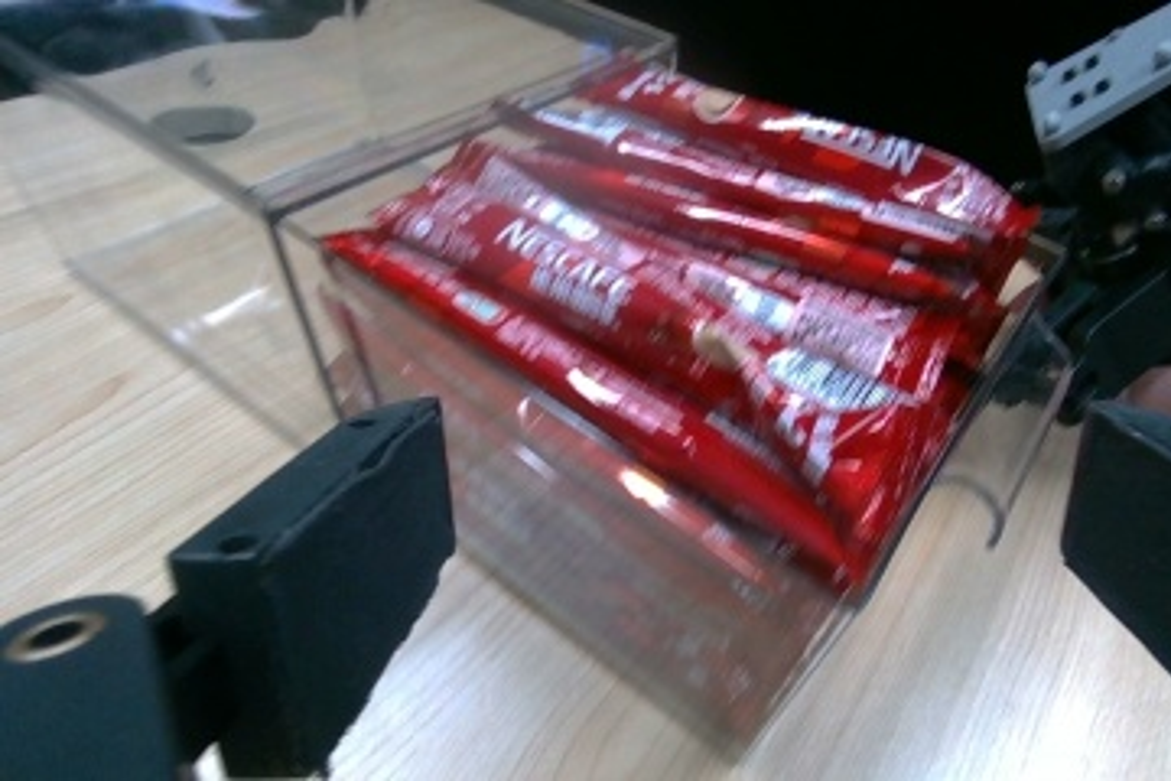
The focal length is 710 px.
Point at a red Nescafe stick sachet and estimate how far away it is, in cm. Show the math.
Position in the image: (658, 427)
Edge pixels: (585, 416), (617, 367)
Apparent size = √((617 − 585)² + (416 − 367)²) = 59 px
Real size ≈ 1.3 cm
Distance from the camera = focal length × real size / apparent size = 710 × 1.3 / 59 = 15.6 cm
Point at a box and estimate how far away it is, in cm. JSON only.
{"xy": [242, 138], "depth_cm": 32.9}
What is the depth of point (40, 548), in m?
0.206
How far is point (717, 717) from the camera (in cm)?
17.8
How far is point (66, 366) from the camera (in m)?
0.254
